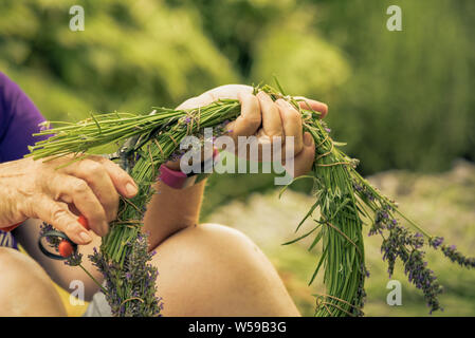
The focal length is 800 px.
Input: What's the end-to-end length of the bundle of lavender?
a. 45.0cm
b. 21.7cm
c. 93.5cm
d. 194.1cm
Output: a
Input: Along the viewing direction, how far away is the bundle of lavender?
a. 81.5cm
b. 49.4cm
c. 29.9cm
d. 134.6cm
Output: a
